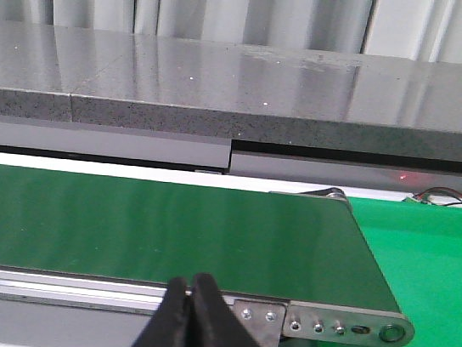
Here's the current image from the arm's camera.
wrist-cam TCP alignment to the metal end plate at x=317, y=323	right: 8 centimetres; down: 10 centimetres
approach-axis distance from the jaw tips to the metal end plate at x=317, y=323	13 centimetres
